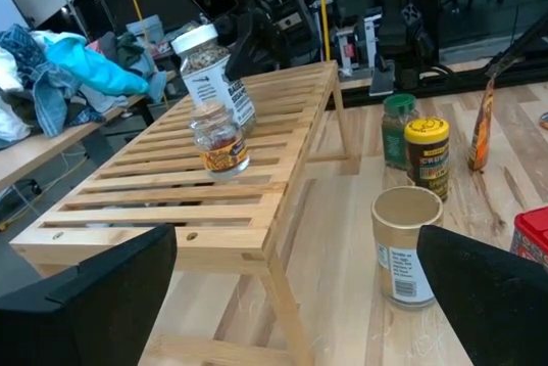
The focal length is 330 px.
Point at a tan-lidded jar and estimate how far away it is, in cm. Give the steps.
Location: (408, 207)
Endpoints: (407, 186), (407, 308)
Span in the image = 308 - 186 = 122 px
True span ~ 12.2 cm
Distance = focal length * true span / span in the image = 330 * 12.2 / 122 = 33.0 cm
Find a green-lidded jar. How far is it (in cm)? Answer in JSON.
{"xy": [401, 113], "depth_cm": 46.1}
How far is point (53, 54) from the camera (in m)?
1.117
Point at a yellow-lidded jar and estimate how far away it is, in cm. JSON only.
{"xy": [426, 130], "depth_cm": 37.5}
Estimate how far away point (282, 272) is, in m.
0.240
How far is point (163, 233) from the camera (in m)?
0.093
